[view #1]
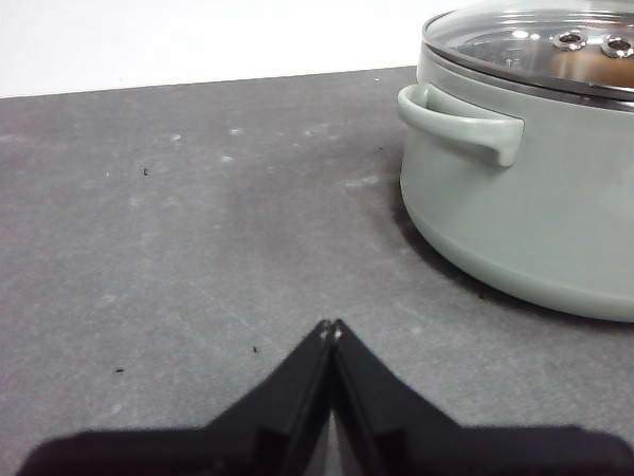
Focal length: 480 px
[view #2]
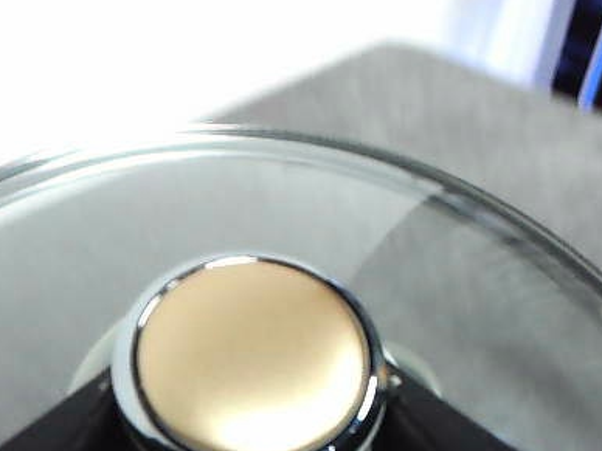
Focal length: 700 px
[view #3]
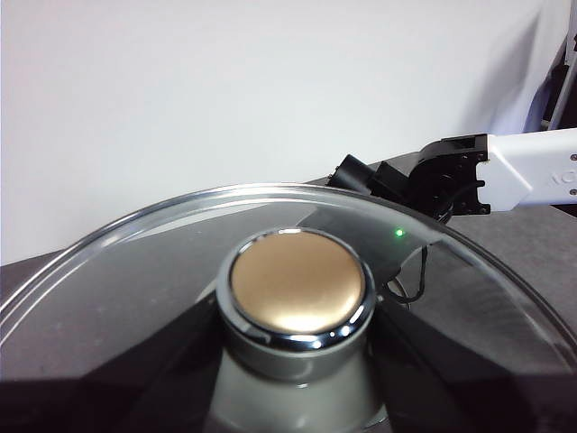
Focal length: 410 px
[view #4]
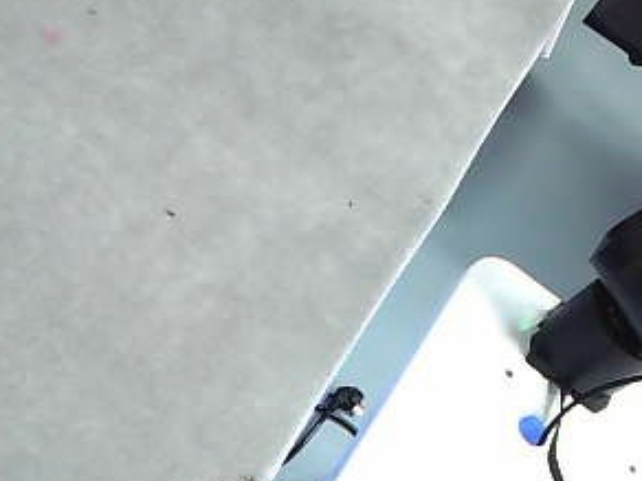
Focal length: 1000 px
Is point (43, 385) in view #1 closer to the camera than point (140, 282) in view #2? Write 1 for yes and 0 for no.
1
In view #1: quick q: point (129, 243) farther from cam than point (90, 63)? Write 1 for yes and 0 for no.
0
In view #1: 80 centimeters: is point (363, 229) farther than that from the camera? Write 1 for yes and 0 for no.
0
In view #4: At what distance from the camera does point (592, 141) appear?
about 219.9 centimeters
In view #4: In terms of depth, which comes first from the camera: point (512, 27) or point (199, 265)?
point (199, 265)
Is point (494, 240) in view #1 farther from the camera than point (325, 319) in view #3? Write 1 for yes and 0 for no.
1
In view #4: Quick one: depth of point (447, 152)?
about 70.6 centimeters
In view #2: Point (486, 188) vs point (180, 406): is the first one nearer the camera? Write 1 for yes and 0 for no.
0
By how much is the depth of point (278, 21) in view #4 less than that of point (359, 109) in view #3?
35.0 centimeters
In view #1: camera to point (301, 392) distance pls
about 9.0 centimeters
